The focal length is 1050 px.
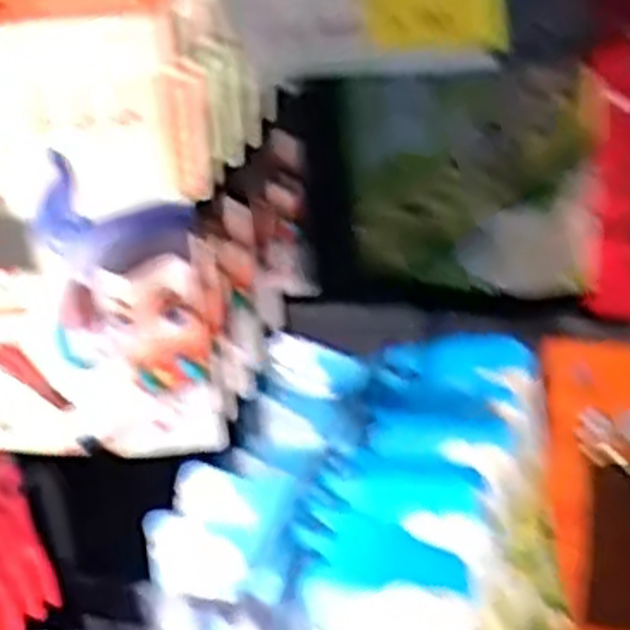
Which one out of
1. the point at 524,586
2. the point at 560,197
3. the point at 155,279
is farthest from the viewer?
the point at 524,586

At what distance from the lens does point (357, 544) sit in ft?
1.791

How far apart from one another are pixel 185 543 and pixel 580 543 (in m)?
0.327

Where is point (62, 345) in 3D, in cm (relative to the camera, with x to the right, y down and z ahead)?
(-13.0, 1.6, 53.7)

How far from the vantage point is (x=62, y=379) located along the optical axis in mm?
551

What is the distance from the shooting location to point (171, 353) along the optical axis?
54.8 centimetres

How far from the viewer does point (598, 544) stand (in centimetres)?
76.9

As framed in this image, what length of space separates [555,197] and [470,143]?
62mm

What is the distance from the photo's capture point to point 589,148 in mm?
622

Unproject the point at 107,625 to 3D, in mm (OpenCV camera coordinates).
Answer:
(-197, 296, 998)

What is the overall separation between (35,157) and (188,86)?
82 mm

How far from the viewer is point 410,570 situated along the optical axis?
1.775 ft

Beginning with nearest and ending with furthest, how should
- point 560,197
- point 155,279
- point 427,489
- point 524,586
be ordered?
point 155,279, point 427,489, point 560,197, point 524,586

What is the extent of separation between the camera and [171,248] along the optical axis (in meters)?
0.529

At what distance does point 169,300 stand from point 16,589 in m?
0.405

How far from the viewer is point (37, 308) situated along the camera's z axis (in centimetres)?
53.1

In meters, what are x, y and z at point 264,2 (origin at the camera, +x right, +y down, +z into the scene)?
(-0.015, -0.094, 0.316)

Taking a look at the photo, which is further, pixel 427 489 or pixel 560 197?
pixel 560 197

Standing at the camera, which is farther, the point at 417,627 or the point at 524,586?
the point at 524,586

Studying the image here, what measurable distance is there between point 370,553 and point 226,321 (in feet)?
0.494

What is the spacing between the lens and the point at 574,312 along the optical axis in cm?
68.6

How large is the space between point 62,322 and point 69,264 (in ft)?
0.100

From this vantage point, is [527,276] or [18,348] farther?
[527,276]
